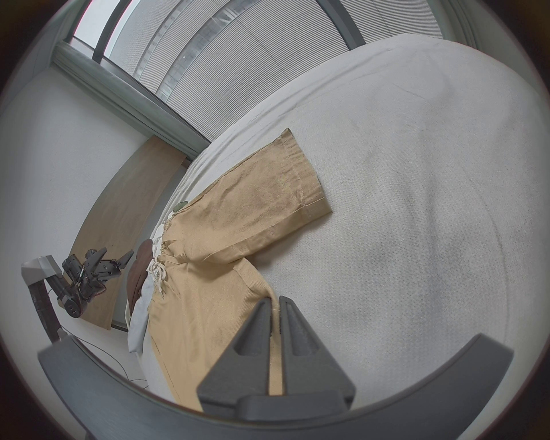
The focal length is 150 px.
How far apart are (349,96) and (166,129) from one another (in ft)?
4.54

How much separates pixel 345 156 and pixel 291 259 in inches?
4.96

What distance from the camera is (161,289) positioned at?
0.979ft

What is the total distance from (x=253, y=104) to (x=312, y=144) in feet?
3.51

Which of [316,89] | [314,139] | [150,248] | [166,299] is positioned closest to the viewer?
[314,139]

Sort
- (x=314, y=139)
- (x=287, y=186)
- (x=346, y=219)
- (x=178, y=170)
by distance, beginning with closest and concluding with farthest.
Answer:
(x=346, y=219), (x=287, y=186), (x=314, y=139), (x=178, y=170)

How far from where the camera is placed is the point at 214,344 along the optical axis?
0.389 feet

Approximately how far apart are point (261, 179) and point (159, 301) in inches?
14.81

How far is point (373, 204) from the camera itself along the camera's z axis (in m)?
0.11

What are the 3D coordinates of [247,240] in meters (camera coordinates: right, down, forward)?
(-0.028, 0.020, 0.152)

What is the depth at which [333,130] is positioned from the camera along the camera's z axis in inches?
7.30

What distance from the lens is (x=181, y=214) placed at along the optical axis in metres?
0.37

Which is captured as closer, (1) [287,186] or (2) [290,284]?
(2) [290,284]

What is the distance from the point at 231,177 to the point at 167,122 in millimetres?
1209

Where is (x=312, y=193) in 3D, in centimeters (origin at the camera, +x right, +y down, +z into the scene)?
(3.4, -2.4, 12.8)

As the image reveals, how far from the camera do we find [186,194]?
0.61m

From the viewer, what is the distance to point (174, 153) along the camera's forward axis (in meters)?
1.14

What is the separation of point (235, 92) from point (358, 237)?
126.6 centimetres

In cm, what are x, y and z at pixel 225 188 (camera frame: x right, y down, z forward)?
(-9.9, -6.4, 28.7)

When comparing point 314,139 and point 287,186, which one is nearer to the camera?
point 287,186

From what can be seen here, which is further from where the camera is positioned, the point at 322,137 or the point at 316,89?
the point at 316,89

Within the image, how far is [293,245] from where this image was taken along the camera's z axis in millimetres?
139

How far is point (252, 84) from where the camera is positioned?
0.81 meters
